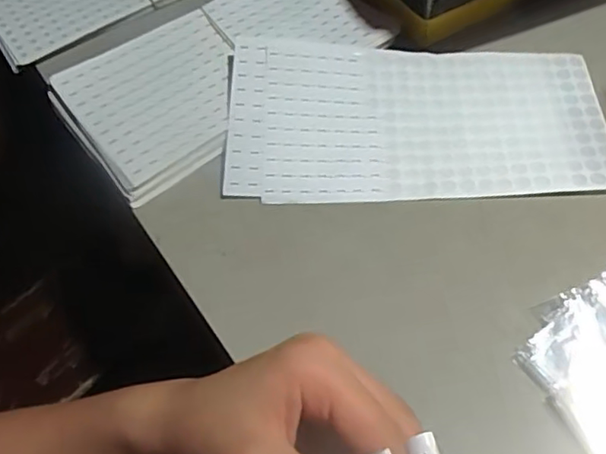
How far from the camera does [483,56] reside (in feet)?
1.470

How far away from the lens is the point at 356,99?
0.430 meters

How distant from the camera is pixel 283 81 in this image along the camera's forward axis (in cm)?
43.3

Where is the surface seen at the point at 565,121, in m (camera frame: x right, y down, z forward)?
(0.181, -0.073, 0.408)

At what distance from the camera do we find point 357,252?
14.29 inches

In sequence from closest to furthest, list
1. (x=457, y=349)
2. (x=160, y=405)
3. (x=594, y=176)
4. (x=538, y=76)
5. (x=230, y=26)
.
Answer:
(x=160, y=405), (x=457, y=349), (x=594, y=176), (x=538, y=76), (x=230, y=26)

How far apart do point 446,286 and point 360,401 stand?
126 millimetres

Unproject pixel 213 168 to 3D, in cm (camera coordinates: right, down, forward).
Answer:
(-6.1, -4.0, 40.8)

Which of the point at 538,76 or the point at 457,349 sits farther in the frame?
the point at 538,76

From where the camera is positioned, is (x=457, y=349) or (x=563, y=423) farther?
(x=457, y=349)

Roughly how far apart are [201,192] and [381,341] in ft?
0.520

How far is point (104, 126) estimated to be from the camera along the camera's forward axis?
43.1cm

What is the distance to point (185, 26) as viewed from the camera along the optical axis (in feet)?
1.594

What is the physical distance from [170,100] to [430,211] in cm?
20.9

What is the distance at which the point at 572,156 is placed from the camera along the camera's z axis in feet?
1.282

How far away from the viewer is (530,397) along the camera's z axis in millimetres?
310

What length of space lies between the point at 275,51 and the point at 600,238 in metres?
0.258

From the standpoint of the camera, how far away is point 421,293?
0.346 m

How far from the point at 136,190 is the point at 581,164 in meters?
0.293

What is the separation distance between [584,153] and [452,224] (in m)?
0.105

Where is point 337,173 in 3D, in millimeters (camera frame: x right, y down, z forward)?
(24, -37, 403)

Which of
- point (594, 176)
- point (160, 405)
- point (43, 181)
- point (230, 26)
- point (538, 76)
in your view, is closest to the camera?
point (160, 405)

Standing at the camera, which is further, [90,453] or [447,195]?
[447,195]
